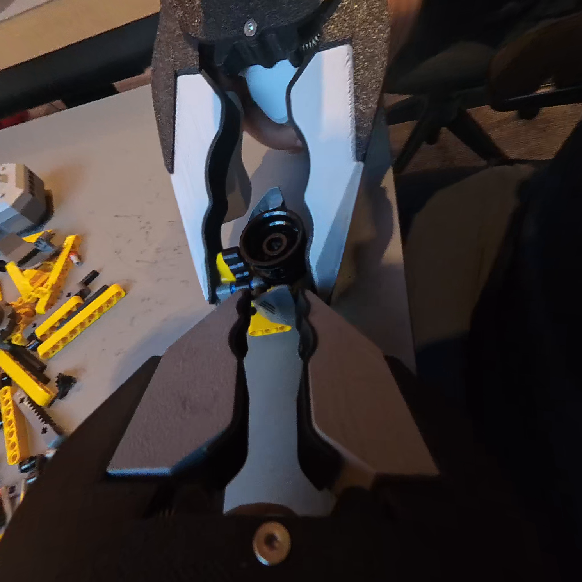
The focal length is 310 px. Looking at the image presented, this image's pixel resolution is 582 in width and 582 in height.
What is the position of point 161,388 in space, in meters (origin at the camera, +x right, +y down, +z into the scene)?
(-0.034, 0.026, 0.079)

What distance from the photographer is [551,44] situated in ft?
0.95

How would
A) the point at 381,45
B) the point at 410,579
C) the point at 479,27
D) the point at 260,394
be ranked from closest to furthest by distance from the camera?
1. the point at 410,579
2. the point at 381,45
3. the point at 260,394
4. the point at 479,27

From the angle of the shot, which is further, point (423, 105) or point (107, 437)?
point (423, 105)

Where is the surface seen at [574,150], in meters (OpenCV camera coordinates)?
(0.139, -0.067, 0.171)

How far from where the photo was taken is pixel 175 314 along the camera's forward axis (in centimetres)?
20.1

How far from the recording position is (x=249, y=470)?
0.14 meters

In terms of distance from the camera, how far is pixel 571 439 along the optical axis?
13.8 centimetres

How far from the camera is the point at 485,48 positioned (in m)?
0.63

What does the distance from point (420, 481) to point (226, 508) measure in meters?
0.12

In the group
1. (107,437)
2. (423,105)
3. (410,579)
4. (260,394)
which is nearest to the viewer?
(410,579)

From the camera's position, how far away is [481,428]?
0.20 meters

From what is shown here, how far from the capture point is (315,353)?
93 mm

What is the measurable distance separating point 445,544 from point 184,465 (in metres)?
0.05

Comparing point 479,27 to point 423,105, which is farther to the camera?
point 423,105

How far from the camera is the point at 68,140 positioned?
1.144ft

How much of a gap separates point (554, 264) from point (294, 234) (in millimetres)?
130

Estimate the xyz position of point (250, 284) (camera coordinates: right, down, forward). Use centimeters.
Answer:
(-2.1, -0.2, 15.5)

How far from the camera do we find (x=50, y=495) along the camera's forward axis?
0.175 feet

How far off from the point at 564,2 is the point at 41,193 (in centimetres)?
82.0

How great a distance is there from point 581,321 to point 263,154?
22.2 cm

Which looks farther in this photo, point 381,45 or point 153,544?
point 381,45

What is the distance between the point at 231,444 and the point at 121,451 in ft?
0.08
